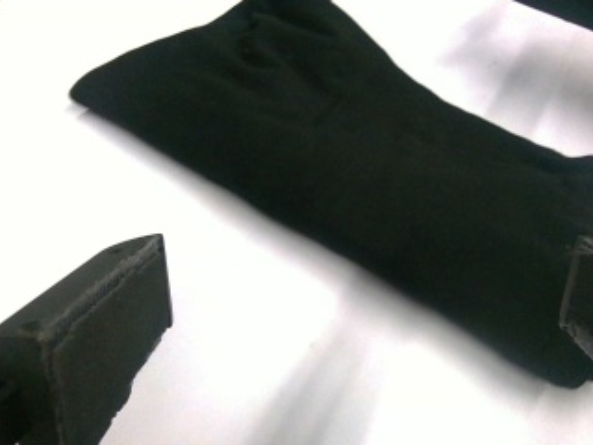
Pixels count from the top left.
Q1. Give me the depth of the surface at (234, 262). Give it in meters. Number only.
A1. 0.204

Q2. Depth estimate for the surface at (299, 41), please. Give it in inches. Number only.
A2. 11.2

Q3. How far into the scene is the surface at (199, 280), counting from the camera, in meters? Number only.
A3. 0.196

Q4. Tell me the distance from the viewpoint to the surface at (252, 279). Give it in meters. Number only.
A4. 0.199

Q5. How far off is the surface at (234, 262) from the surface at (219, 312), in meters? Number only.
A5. 0.027

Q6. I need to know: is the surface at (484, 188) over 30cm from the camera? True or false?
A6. False.

